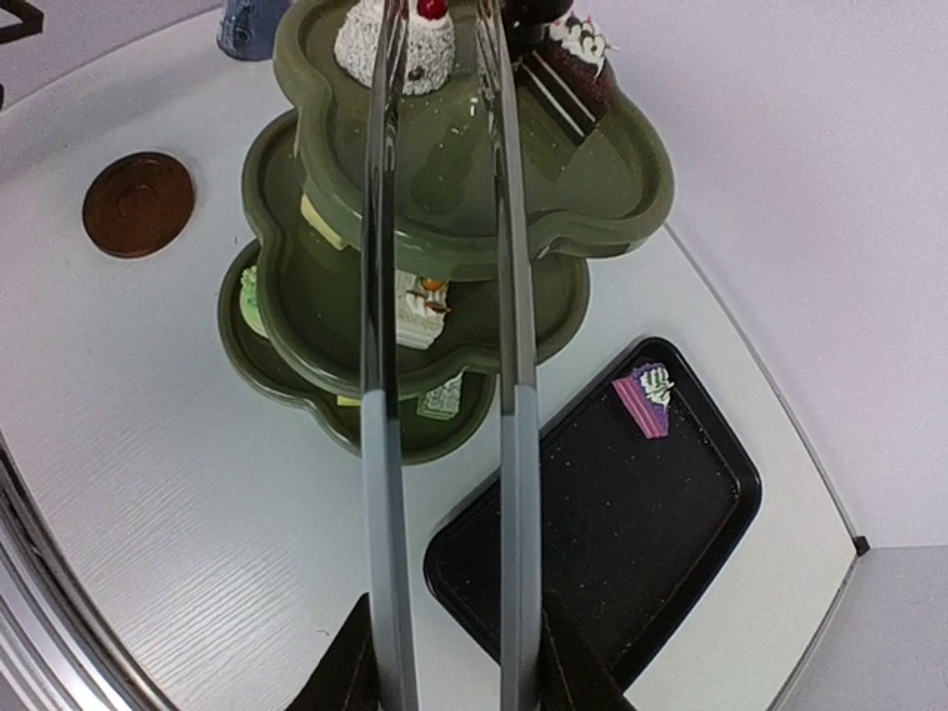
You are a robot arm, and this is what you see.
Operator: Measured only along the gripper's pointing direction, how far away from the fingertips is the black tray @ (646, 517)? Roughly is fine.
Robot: about 28 cm
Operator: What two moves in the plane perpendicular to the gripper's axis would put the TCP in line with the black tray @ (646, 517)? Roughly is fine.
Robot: right by 19 cm, down by 26 cm
